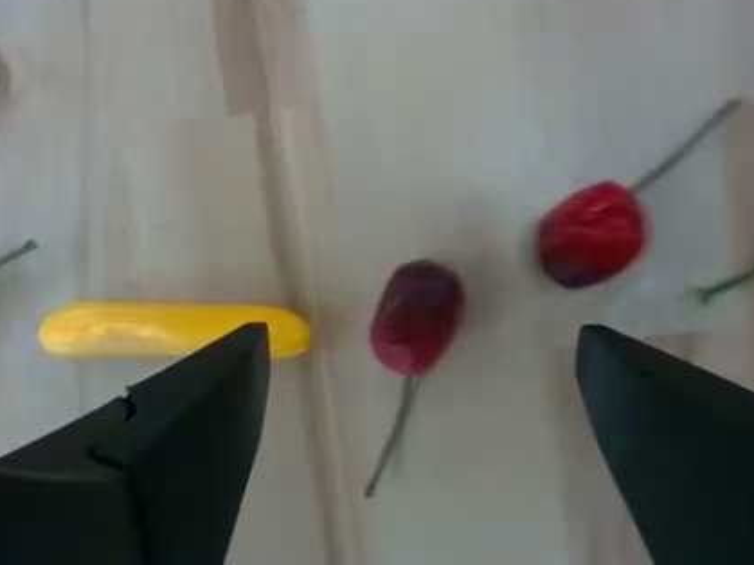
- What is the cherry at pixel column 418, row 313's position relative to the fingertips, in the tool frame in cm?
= 0.0 left, 0.1 up, 1.3 forward
